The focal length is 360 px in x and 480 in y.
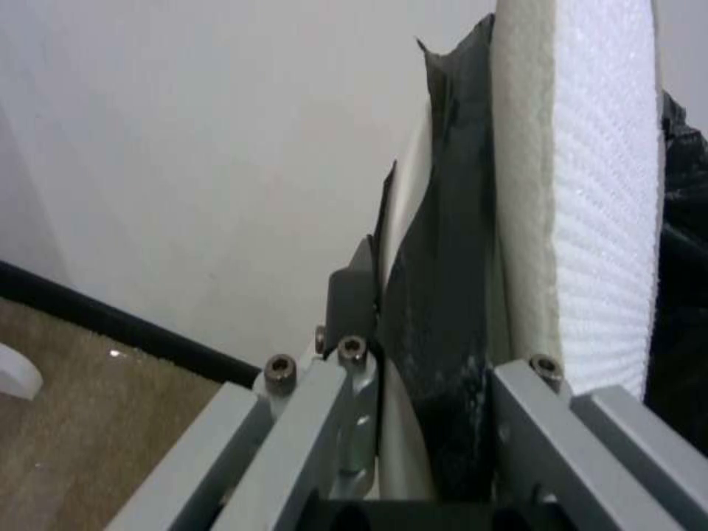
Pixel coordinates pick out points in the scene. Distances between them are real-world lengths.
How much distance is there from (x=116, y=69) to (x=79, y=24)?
0.043 meters

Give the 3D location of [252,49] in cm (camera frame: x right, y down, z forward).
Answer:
(-11.0, -17.5, 39.4)

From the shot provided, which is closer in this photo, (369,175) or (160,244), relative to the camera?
(369,175)

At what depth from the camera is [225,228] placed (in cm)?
50.6

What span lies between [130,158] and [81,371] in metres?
0.287

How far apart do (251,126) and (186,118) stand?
0.079m

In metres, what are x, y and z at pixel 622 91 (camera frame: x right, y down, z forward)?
(0.097, -0.047, 0.130)

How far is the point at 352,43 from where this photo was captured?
1.268 ft

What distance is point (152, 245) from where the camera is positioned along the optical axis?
0.526 m

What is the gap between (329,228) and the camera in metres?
0.500

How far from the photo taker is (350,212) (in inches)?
19.18

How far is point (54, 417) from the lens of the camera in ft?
1.700

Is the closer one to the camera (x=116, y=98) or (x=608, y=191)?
(x=608, y=191)

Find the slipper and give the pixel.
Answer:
(589, 184)

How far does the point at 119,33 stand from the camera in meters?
0.391

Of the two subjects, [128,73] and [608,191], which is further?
[128,73]

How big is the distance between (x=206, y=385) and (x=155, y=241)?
0.725ft

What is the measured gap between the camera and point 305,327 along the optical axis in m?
0.596
